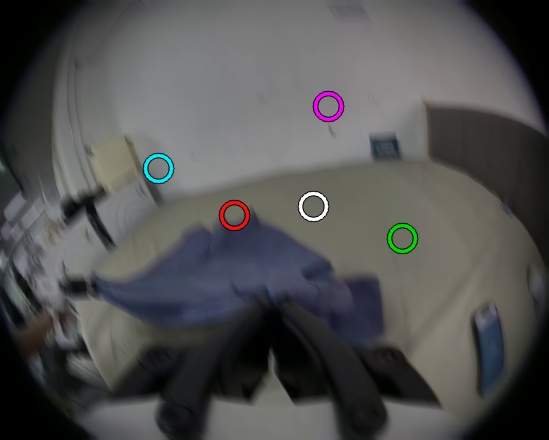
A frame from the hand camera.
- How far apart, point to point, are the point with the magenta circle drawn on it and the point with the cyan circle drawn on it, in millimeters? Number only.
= 1491
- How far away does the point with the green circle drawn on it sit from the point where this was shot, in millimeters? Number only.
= 271
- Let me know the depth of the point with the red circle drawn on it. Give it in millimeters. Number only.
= 575
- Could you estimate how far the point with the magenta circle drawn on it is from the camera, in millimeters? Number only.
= 722
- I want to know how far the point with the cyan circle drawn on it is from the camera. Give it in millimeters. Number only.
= 1230
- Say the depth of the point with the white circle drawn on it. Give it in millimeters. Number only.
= 485
